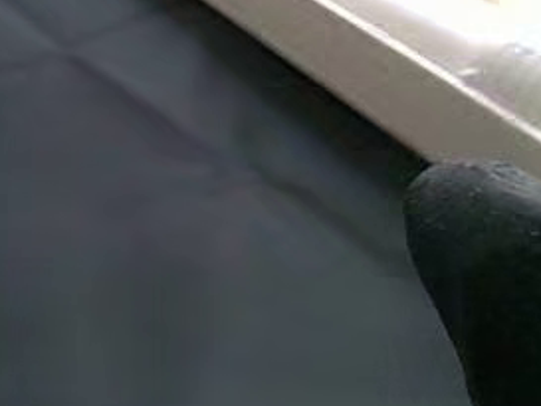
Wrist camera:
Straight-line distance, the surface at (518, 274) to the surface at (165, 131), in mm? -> The distance is about 240 millimeters.
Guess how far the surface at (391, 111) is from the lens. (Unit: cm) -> Close to 31.4 centimeters.
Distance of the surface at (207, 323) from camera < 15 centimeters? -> No.
